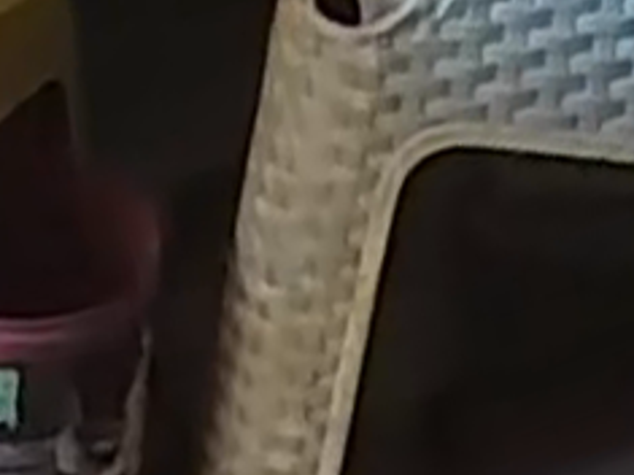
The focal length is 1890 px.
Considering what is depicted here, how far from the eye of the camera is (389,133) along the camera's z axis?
741 mm

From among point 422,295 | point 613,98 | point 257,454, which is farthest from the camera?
point 422,295

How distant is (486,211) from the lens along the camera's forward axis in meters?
1.123

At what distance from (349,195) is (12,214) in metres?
0.359

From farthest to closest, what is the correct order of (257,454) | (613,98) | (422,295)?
(422,295), (257,454), (613,98)

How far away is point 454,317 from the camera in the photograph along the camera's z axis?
1.151 meters

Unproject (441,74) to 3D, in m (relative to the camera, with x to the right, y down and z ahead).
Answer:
(0.048, -0.063, 0.728)

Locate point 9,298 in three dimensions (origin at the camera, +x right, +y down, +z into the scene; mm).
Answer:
(-182, 36, 1137)

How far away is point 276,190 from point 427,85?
7.7 cm

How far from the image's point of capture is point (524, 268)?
1159mm

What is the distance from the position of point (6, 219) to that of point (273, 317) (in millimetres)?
330

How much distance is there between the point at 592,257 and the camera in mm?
1180

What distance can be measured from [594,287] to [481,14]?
49.8 centimetres

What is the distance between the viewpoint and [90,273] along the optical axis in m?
1.162

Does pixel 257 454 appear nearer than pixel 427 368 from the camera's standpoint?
Yes

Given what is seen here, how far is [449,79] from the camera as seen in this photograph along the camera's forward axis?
2.390ft

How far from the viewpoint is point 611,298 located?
3.928 feet

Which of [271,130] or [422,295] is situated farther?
[422,295]

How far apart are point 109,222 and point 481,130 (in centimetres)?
42.8

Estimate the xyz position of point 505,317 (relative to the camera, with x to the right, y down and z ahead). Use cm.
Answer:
(11.7, 4.9, 116.9)

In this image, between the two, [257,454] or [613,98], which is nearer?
[613,98]

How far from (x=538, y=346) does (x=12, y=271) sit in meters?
0.331

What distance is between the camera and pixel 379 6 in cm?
71.8
